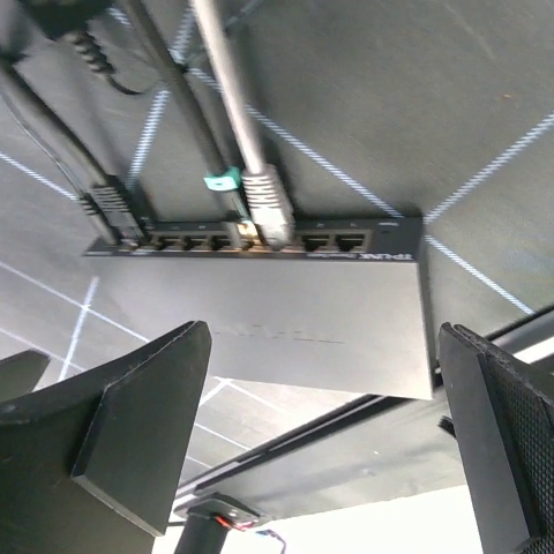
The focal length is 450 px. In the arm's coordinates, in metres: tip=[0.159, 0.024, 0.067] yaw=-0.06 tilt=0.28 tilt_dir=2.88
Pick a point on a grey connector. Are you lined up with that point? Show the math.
Grey connector: pixel (271, 208)
Where the gripper would land: (350, 254)
Offset right in the picture ≈ -0.033 m
Offset up in the picture ≈ 0.012 m
Picture right, in the arm's axes = (cos(yaw), sin(yaw)) = (cos(-0.06), sin(-0.06)) = (0.998, -0.060)
Picture up, in the arm's axes = (-sin(yaw), cos(yaw)) = (0.060, 0.998)
Move = offset right × picture right + offset up × picture up = -0.033 × (0.998, -0.060) + 0.012 × (0.060, 0.998) = (-0.032, 0.014) m
Goal = tip + move = (0.159, 0.024) + (-0.032, 0.014) = (0.127, 0.038) m
Distance to move = √((-0.032)² + 0.014²) = 0.035 m
Lined up (within 0.02 m)? 0.035 ≥ 0.02, so no
